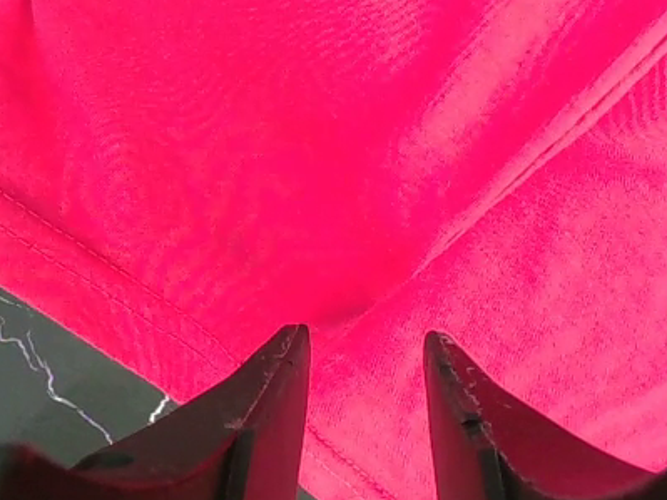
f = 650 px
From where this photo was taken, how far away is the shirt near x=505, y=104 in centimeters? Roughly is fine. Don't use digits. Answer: Fourteen centimetres.
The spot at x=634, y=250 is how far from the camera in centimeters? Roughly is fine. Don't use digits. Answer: Sixteen centimetres.
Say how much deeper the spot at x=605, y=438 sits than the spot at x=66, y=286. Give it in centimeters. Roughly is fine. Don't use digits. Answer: Four centimetres.
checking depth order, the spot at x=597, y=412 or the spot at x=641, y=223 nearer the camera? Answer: The spot at x=641, y=223.
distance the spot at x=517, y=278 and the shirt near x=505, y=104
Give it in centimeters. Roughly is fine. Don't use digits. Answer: Five centimetres.
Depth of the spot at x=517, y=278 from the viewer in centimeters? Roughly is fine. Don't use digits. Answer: Seventeen centimetres.
